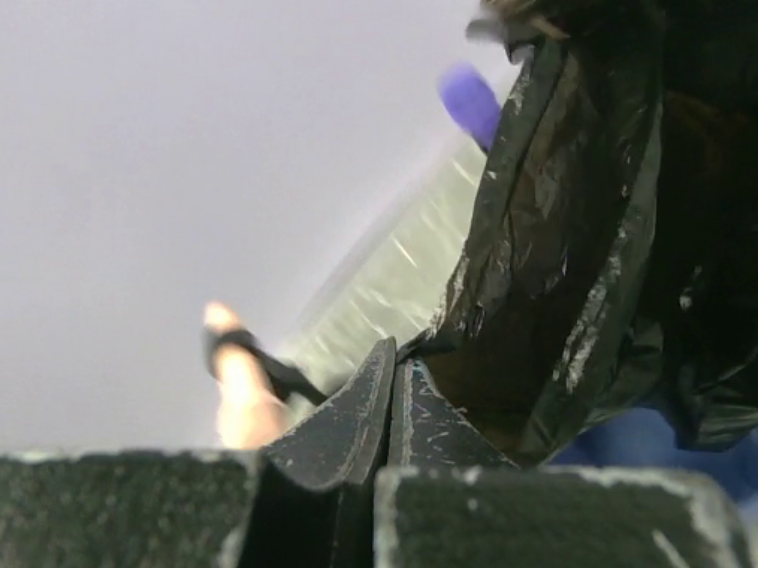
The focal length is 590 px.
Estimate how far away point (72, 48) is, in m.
0.53
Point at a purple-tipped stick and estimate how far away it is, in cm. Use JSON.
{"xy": [467, 96], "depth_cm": 54.1}
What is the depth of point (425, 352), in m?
0.14
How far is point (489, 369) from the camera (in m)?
0.14
